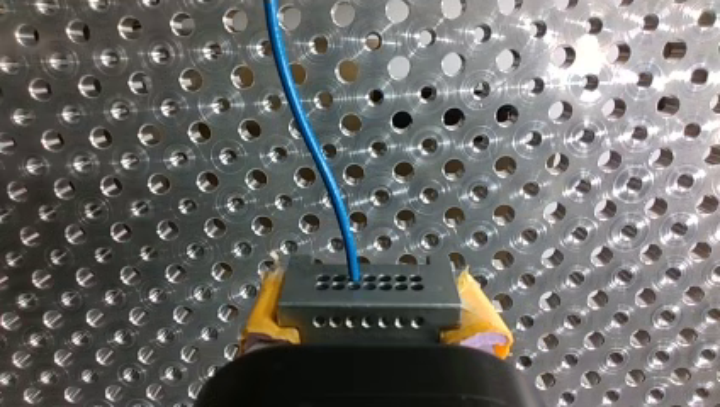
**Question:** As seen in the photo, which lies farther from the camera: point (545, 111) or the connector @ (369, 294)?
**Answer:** Point (545, 111)

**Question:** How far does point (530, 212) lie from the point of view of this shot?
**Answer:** 20.9 cm

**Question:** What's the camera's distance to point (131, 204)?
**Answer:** 21.4 cm

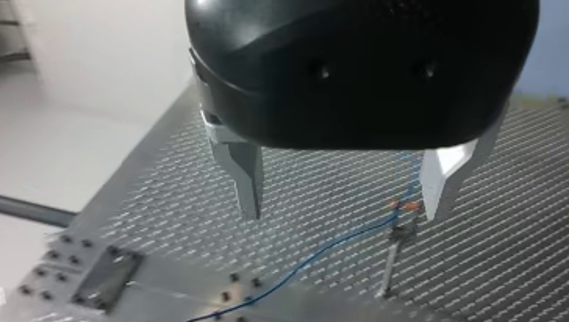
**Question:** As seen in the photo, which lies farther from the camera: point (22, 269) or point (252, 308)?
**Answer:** Point (22, 269)

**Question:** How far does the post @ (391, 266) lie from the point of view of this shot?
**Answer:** 58.8 cm

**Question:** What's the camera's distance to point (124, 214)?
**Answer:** 71.3 cm

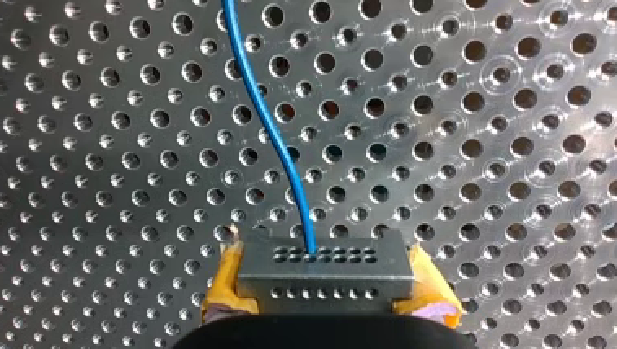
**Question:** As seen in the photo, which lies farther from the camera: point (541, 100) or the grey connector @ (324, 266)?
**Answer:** Point (541, 100)

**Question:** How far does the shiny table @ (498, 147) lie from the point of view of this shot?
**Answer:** 20.8 cm

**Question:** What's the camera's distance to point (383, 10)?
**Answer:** 19.7 cm

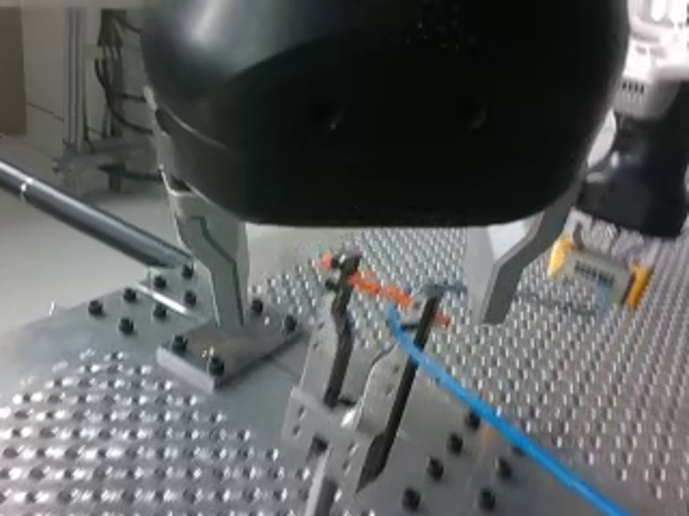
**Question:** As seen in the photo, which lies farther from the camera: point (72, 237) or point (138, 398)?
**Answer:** Point (72, 237)

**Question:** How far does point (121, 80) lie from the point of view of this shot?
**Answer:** 223.3 cm

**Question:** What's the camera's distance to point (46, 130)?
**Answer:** 258.4 cm

